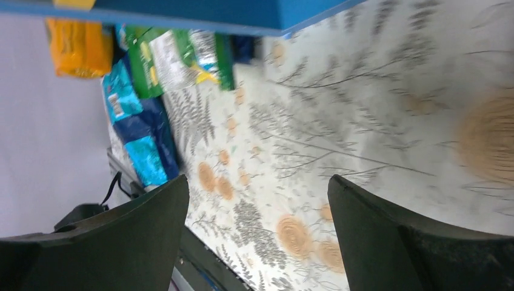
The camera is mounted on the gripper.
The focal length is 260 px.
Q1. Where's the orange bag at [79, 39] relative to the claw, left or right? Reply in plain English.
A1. In this image, the orange bag at [79, 39] sits on the gripper's left.

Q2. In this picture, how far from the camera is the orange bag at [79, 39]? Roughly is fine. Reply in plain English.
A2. The distance between the lens and the orange bag at [79, 39] is 314 millimeters.

